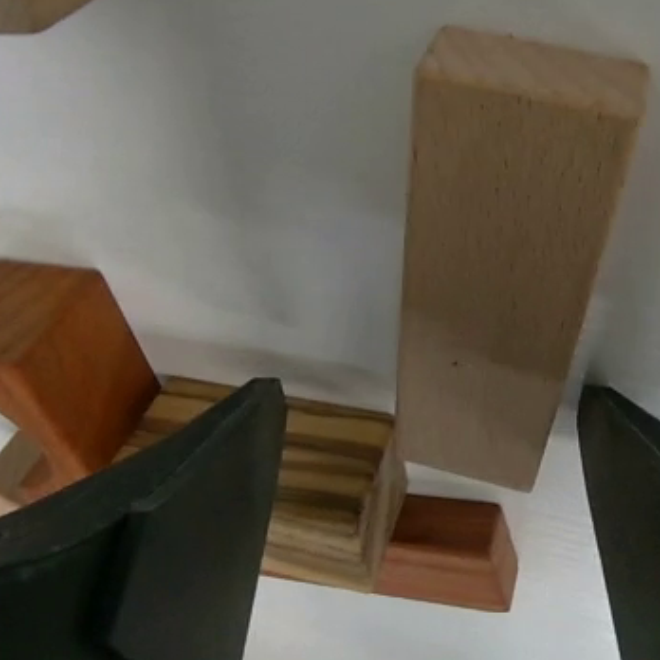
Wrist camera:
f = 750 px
What does the light tan wooden block seen at column 526, row 126 measure across? about 2.9 centimeters
what depth is the light tan wooden block seen at column 526, row 126 at about 9.6 centimeters
